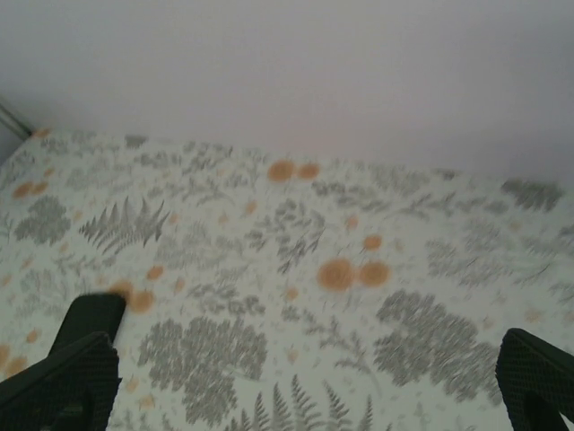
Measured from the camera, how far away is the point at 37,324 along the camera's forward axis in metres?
0.506

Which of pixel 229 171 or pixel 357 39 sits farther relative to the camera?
pixel 229 171

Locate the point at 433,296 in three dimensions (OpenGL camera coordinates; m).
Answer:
(0.142, -0.079, -0.366)

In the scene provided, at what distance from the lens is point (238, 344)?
1.318 feet

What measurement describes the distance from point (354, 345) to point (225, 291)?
0.162 m

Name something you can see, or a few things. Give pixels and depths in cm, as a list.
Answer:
- black slab (91,316): 47.0 cm

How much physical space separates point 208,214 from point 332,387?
0.279 metres

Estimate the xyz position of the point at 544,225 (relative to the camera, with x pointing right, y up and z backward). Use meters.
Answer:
(0.257, -0.010, -0.370)

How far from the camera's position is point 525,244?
0.366m

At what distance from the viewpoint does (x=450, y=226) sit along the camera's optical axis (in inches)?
15.84

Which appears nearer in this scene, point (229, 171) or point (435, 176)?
point (435, 176)

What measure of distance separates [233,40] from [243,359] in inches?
13.27

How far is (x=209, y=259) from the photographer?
0.479 meters

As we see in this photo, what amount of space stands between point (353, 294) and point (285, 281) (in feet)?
0.256

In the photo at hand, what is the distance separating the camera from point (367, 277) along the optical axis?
1.310 feet

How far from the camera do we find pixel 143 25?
0.459 meters

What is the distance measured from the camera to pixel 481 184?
1.377 ft

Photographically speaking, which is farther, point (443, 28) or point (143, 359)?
point (143, 359)
